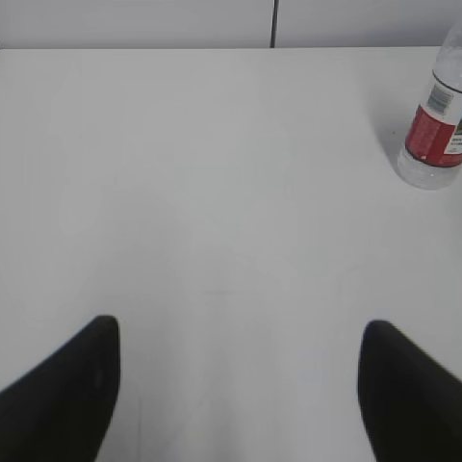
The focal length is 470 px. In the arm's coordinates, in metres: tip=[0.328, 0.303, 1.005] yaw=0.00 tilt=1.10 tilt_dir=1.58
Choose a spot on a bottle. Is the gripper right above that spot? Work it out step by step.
Bottle: pixel (452, 106)
Spot straight below the gripper: below the image
Gap right in the image ≈ 0.186 m
Gap up in the image ≈ 0.299 m
Image right, in the arm's axes = (cos(yaw), sin(yaw)) = (cos(0.00), sin(0.00)) = (1.000, 0.000)
Image up, in the arm's axes = (-sin(yaw), cos(yaw)) = (0.000, 1.000)
Move = gap right × image right + gap up × image up = 0.186 × (1.000, 0.000) + 0.299 × (0.000, 1.000) = (0.186, 0.299) m
Target = tip + move = (0.328, 0.303) + (0.186, 0.299) = (0.514, 0.602) m
Distance to move = √(0.186² + 0.299²) = 0.352 m
Lined up (within 0.02 m)? 0.352 ≥ 0.02, so no
